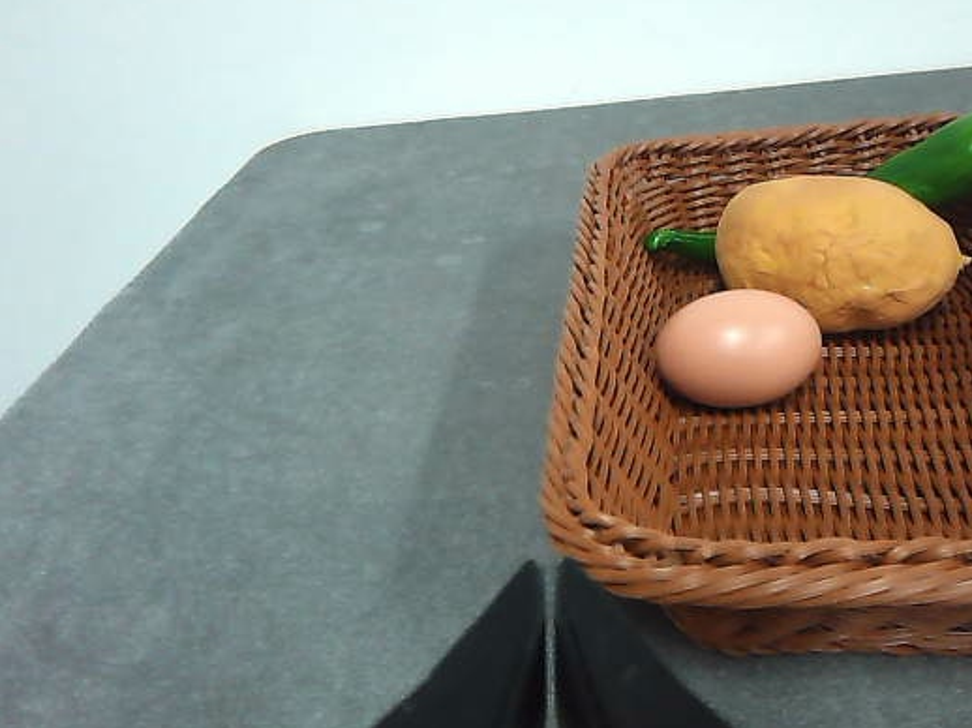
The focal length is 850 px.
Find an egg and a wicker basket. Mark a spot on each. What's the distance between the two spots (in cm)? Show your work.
Egg: at (742, 348), depth ≈ 29.6 cm
Wicker basket: at (612, 494), depth ≈ 24.0 cm
Difference across the image ≈ 6.6 cm
Depth difference = 29.6 - 24.0 = 5.6 cm
Distance = sqrt(difference across the image^2 + depth difference^2) = sqrt(6.6^2 + 5.6^2) = 8.7 cm
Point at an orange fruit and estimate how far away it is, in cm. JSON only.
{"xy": [837, 254], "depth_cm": 31.8}
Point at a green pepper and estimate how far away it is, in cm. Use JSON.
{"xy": [950, 158], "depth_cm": 35.8}
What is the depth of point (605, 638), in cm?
9.7
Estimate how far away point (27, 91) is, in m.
0.695
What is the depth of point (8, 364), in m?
0.813
